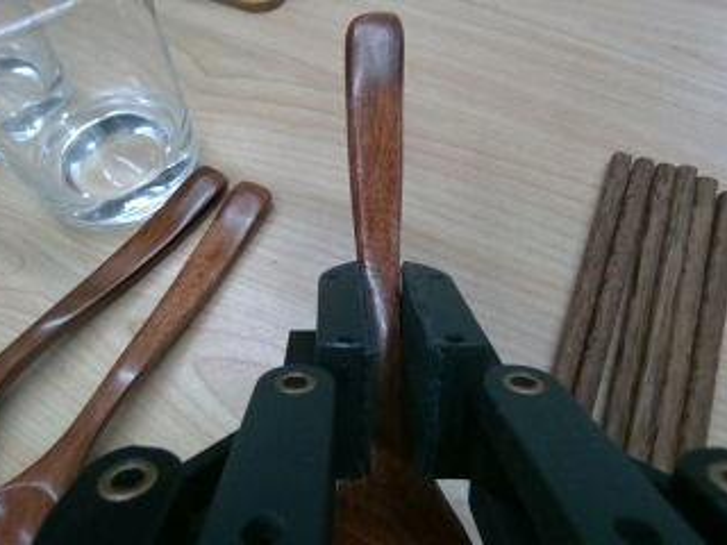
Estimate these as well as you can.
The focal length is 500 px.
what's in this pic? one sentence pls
A black gripper holds a glossy brown wooden utensil above a light wood-grain table, with two similar utensils and clear glassware on the left and a row of thin brown wooden sticks on the right.

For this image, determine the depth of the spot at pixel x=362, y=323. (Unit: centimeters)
8.1cm

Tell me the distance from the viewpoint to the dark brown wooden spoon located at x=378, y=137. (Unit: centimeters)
10.5cm

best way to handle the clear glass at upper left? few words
Gently, keep upright, avoid spilling

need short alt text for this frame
Gripper holding a wooden utensil over a table

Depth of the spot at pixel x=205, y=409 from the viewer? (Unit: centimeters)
15.1cm

